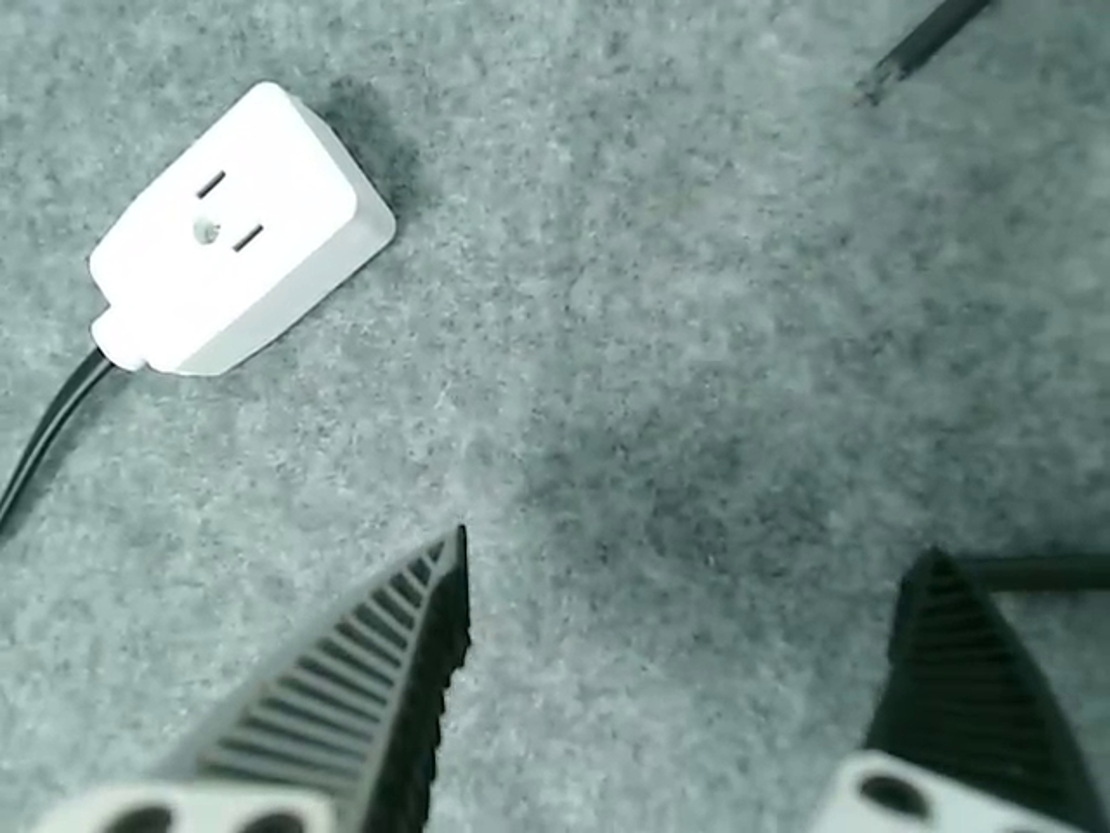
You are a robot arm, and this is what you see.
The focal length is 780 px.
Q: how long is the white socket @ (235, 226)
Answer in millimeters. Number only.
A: 48
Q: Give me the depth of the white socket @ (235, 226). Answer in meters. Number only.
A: 0.11
